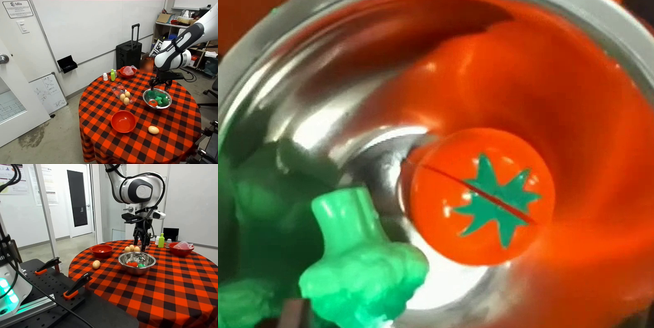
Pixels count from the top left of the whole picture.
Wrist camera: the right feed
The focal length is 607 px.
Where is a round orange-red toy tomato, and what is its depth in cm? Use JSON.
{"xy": [448, 214], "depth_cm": 23.7}
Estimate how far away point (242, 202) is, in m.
0.246
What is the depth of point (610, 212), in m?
0.233
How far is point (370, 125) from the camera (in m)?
0.262
